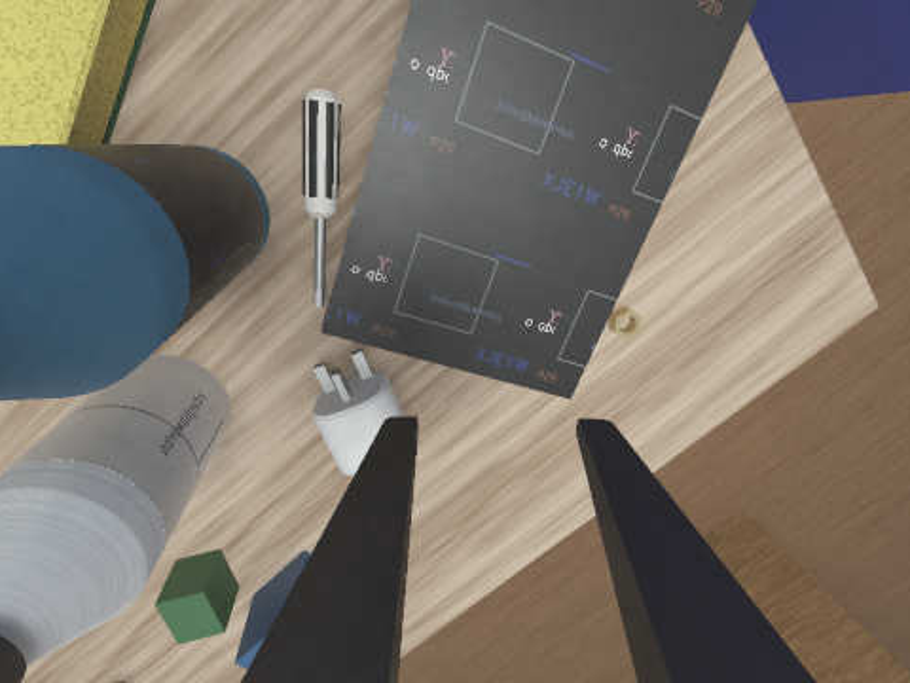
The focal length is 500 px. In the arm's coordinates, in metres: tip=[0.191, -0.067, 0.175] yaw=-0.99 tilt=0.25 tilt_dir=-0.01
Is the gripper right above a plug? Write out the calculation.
Plug: pixel (353, 410)
Where the gripper would land: (429, 263)
Error right in the image ≈ -0.041 m
Error up in the image ≈ -0.070 m
Image right, in the arm's axes = (cos(yaw), sin(yaw)) = (cos(-0.99), sin(-0.99)) = (0.549, -0.836)
Image up, in the arm's axes = (-sin(yaw), cos(yaw)) = (0.836, 0.549)
Move = error right × image right + error up × image up = -0.041 × (0.549, -0.836) + (-0.070) × (0.836, 0.549) = (-0.081, -0.004) m
Goal = tip + move = (0.191, -0.067) + (-0.081, -0.004) = (0.110, -0.071) m
Distance to move = √((-0.081)² + (-0.004)²) = 0.081 m
Lined up (within 0.02 m)? 0.081 ≥ 0.02, so no
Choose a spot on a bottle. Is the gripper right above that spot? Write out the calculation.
Bottle: pixel (33, 272)
Where the gripper would land: (429, 263)
Error right in the image ≈ -0.093 m
Error up in the image ≈ 0.031 m
Image right, in the arm's axes = (cos(yaw), sin(yaw)) = (cos(-0.99), sin(-0.99)) = (0.549, -0.836)
Image up, in the arm's axes = (-sin(yaw), cos(yaw)) = (0.836, 0.549)
Move = error right × image right + error up × image up = -0.093 × (0.549, -0.836) + 0.031 × (0.836, 0.549) = (-0.025, 0.095) m
Goal = tip + move = (0.191, -0.067) + (-0.025, 0.095) = (0.166, 0.028) m
Distance to move = √((-0.025)² + 0.095²) = 0.098 m
Lined up (within 0.02 m)? 0.098 ≥ 0.02, so no
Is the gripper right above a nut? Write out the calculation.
Nut: pixel (630, 327)
Where the gripper would land: (429, 263)
Error right in the image ≈ 0.122 m
Error up in the image ≈ -0.044 m
Image right, in the arm's axes = (cos(yaw), sin(yaw)) = (cos(-0.99), sin(-0.99)) = (0.549, -0.836)
Image up, in the arm's axes = (-sin(yaw), cos(yaw)) = (0.836, 0.549)
Move = error right × image right + error up × image up = 0.122 × (0.549, -0.836) + (-0.044) × (0.836, 0.549) = (0.030, -0.126) m
Goal = tip + move = (0.191, -0.067) + (0.030, -0.126) = (0.221, -0.193) m
Distance to move = √(0.030² + (-0.126)²) = 0.130 m
Lined up (within 0.02 m)? 0.130 ≥ 0.02, so no
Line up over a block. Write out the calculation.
Block: pixel (198, 596)
Where the gripper would land: (429, 263)
Error right in the image ≈ -0.139 m
Error up in the image ≈ -0.191 m
Image right, in the arm's axes = (cos(yaw), sin(yaw)) = (cos(-0.99), sin(-0.99)) = (0.549, -0.836)
Image up, in the arm's axes = (-sin(yaw), cos(yaw)) = (0.836, 0.549)
Move = error right × image right + error up × image up = -0.139 × (0.549, -0.836) + (-0.191) × (0.836, 0.549) = (-0.236, 0.011) m
Goal = tip + move = (0.191, -0.067) + (-0.236, 0.011) = (-0.045, -0.056) m
Distance to move = √((-0.236)² + 0.011²) = 0.236 m
Lined up before the move (within 0.02 m)? 0.236 ≥ 0.02, so no
